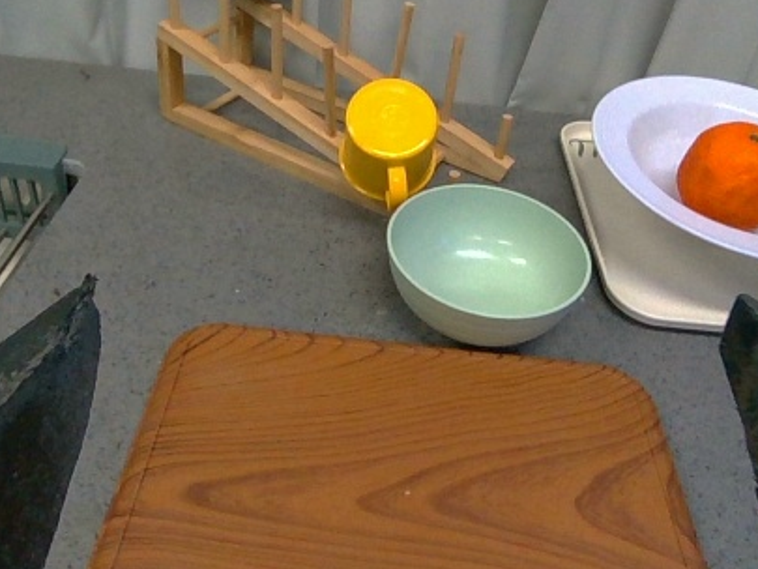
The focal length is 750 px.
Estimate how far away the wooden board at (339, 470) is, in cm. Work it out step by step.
True size ≈ 30.9 cm
Opposite edges: (124, 470), (674, 470)
Apparent size = 674 − 124 = 550 px
Distance = focal length × true size ÷ apparent size = 750 × 30.9 ÷ 550 = 42.1 cm
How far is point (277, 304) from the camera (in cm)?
53.0
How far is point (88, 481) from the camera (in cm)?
40.3
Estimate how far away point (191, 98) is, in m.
0.776
